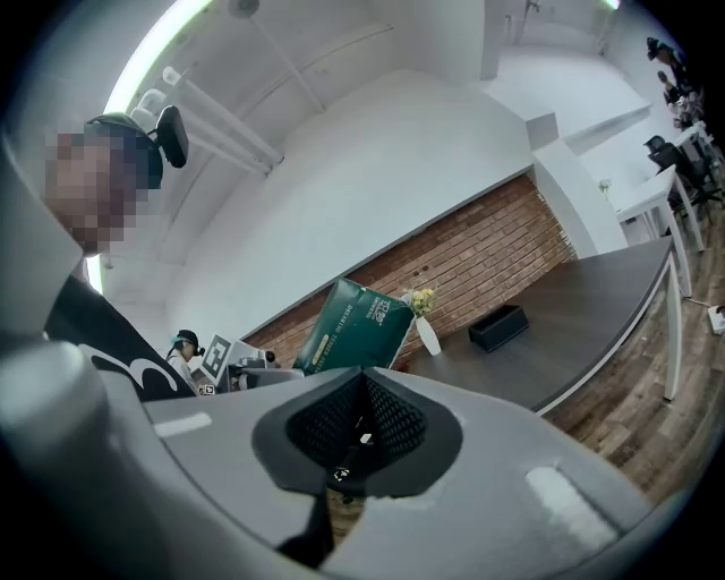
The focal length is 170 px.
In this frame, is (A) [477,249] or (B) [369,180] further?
(B) [369,180]

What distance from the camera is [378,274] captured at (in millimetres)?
1145

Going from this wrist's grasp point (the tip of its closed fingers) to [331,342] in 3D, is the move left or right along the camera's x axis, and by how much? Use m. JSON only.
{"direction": "left", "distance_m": 0.024}

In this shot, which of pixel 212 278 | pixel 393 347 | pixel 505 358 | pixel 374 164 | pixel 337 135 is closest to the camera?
pixel 393 347

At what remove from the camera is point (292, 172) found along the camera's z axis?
126.6 centimetres

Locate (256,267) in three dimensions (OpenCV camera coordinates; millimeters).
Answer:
(-937, -174, 1344)

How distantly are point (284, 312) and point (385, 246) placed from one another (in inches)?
36.48

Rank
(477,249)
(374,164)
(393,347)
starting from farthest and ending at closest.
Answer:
(374,164), (477,249), (393,347)

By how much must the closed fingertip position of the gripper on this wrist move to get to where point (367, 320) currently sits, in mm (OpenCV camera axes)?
(10, -24, 45)

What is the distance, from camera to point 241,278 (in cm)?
141.3

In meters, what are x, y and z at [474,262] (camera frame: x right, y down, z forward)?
(0.680, -0.159, 0.950)

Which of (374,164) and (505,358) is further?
(374,164)

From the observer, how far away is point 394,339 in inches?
5.87

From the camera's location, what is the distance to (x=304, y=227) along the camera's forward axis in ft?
3.912

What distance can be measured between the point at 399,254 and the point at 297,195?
0.939 meters

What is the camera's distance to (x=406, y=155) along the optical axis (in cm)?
96.4

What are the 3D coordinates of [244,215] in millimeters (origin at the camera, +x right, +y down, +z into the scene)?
(-1213, -729, 1449)

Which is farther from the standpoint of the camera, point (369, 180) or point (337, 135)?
point (337, 135)

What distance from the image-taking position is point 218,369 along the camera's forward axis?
16.4 cm

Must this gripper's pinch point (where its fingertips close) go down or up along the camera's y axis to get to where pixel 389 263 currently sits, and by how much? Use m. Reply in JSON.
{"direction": "up", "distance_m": 0.216}

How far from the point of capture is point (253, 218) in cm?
139.6

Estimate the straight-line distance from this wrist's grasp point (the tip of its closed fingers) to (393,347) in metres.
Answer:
0.054

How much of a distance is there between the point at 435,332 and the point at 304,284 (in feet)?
3.088

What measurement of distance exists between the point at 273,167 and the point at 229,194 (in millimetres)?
779

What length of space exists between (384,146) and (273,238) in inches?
43.68

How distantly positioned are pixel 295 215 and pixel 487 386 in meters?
1.482

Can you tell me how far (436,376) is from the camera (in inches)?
23.20
